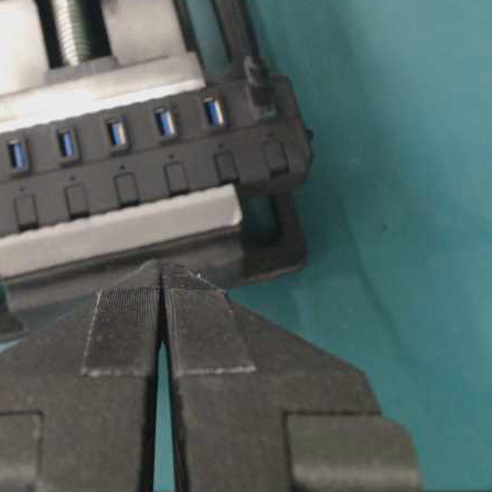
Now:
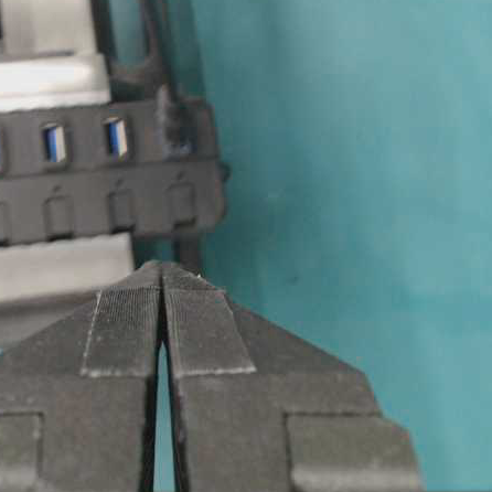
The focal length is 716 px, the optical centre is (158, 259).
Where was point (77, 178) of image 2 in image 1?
[187, 146]
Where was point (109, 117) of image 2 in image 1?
[206, 97]
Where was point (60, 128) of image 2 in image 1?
[168, 111]
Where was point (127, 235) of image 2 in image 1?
[232, 186]
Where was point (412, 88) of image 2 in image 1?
[465, 56]
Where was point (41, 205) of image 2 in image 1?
[161, 170]
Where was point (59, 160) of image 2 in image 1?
[170, 135]
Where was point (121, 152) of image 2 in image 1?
[219, 123]
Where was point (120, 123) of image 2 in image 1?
[216, 100]
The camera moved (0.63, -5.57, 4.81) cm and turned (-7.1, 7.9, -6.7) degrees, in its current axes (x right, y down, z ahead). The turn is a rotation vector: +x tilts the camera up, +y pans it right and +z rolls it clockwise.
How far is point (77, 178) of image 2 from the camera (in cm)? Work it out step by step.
Match in image 1: (187, 146)
Lens distortion: small
Corrected for the turn = (187, 146) rotated by (7.1, -7.9, 6.7) degrees = (106, 51)
Disparity in y = 51 - 178 = -127 px
Pixels from centre = 51 - 259 = -208 px
Depth = (focal length × move down - pixels from centre × move ahead) / disparity = (716 × (-5.57) - (-208) × 4.81) / (-127) = (-3988.12 - (-1000.48)) / (-127) = -2987.64 / (-127) = 23.5 cm
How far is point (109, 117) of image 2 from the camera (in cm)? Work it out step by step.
Match in image 1: (206, 97)
Lens distortion: small
Corrected for the turn = (206, 97) rotated by (7.1, -7.9, 6.7) degrees = (132, 2)
Disparity in y = 2 - 117 = -115 px
Pixels from centre = 2 - 259 = -257 px
Depth = (focal length × move down - pixels from centre × move ahead) / disparity = (716 × (-5.57) - (-257) × 4.81) / (-115) = (-3988.12 - (-1236.17)) / (-115) = -2751.95 / (-115) = 23.9 cm
